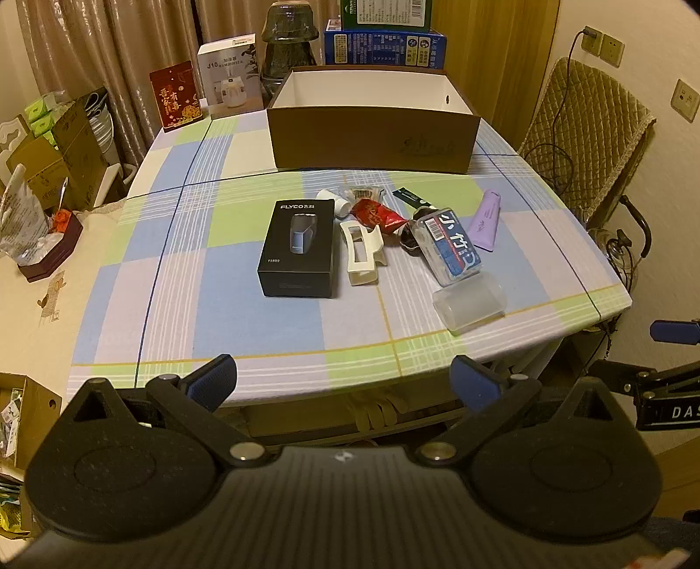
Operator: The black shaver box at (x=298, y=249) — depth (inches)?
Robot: 14.0 in
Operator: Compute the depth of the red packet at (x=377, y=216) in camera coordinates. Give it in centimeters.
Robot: 38.5 cm
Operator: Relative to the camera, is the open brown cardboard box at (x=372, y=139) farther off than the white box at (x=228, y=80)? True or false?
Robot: False
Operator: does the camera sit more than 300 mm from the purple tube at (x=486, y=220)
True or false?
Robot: True
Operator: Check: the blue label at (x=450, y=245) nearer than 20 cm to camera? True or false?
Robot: False
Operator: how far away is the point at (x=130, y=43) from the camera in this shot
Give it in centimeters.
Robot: 97.8 cm
